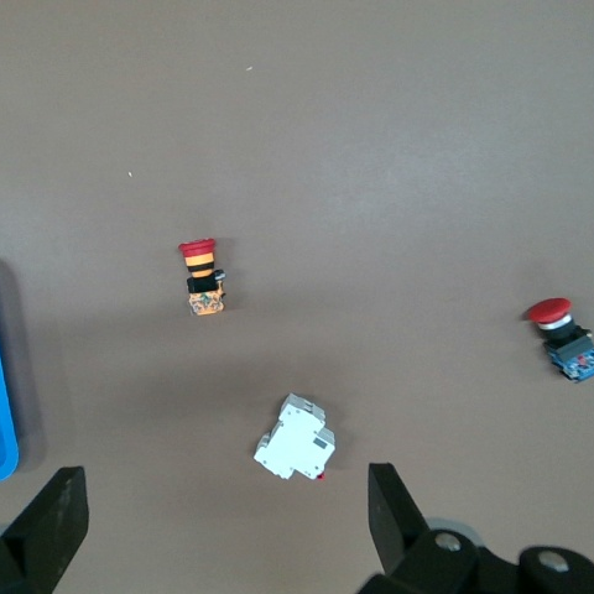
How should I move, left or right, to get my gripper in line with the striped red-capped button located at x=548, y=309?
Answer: Right, that's it.
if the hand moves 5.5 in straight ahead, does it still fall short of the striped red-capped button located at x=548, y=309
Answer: Yes
